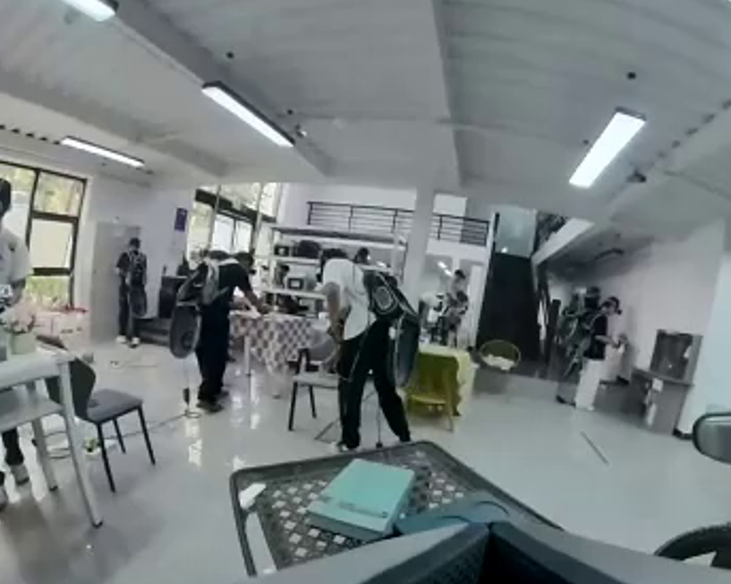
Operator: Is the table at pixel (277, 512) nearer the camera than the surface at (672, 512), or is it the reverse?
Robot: The table at pixel (277, 512) is closest.
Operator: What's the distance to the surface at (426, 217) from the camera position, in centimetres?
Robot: About 439.4 centimetres from the camera.
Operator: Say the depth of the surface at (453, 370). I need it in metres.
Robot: That's 2.640 metres.
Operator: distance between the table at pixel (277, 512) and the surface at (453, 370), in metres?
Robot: Close to 2.242 metres.
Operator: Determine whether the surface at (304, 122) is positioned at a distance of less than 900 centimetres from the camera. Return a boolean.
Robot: True
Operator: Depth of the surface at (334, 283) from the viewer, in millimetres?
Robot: I'd say 1944 millimetres.
